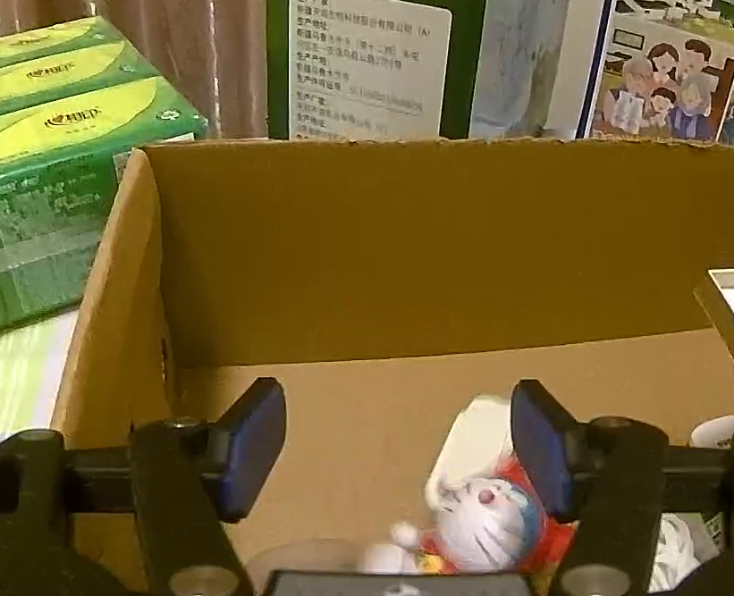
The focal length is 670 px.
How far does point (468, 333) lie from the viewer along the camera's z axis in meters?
0.340

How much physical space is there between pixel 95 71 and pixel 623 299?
0.349 meters

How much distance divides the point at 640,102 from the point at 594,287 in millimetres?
248

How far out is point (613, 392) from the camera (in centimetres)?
33.5

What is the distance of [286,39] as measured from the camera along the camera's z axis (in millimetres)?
344

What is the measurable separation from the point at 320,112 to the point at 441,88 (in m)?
0.075

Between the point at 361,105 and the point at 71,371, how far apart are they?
0.767 feet

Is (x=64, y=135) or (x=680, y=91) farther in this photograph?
(x=680, y=91)

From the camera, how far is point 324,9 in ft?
1.061

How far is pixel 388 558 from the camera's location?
25.7 centimetres

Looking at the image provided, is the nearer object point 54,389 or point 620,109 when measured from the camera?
point 54,389

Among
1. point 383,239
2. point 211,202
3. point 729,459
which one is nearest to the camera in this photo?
point 729,459

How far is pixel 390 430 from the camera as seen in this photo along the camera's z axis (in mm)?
314

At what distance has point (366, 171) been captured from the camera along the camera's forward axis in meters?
0.268

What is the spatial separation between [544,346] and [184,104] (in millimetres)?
243

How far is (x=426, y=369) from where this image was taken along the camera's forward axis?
13.49 inches

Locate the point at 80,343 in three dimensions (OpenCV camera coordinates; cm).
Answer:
(-7.8, 1.4, 17.1)

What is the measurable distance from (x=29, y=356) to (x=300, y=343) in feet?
0.497

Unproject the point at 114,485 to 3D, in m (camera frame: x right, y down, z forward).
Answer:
(-0.039, 0.029, 0.095)

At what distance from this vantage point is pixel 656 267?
32.7cm

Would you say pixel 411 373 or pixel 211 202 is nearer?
pixel 211 202

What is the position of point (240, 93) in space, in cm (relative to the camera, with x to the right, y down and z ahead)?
(-26.3, -41.6, 131.0)

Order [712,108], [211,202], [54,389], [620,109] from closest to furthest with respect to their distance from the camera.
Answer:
[211,202] → [54,389] → [712,108] → [620,109]
